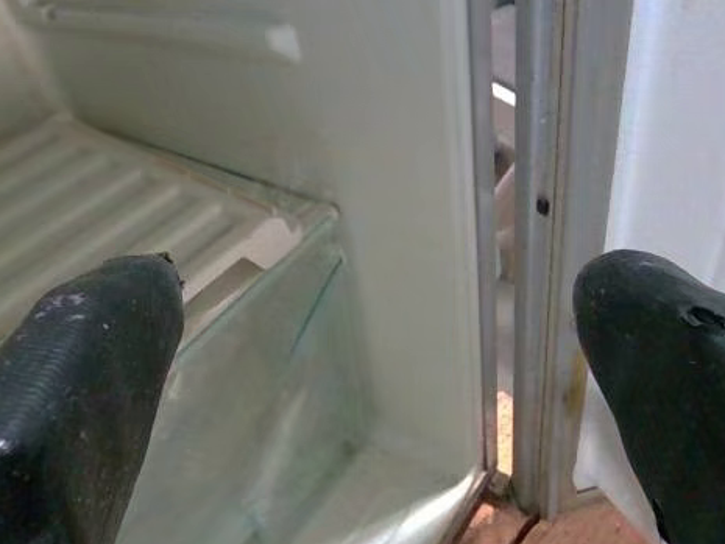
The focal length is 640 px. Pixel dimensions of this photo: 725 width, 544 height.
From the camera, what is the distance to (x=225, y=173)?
388mm

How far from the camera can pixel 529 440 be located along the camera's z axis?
1.384 feet

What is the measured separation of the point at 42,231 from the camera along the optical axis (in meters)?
0.38

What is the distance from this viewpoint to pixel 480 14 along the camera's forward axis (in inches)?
9.68

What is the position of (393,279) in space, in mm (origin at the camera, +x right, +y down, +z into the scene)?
(18, 4, 377)

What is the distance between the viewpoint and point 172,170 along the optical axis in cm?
40.3

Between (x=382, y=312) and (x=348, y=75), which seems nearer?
(x=348, y=75)

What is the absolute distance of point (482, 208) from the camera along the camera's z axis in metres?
0.31

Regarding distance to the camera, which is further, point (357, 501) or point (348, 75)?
point (357, 501)

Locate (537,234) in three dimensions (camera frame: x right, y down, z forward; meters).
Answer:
(0.083, -0.018, 0.305)

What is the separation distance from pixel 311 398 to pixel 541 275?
174 mm

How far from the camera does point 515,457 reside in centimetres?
44.5

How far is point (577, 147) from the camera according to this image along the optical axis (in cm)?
26.3

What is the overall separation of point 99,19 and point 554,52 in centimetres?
27.4

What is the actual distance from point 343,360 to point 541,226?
7.21 inches
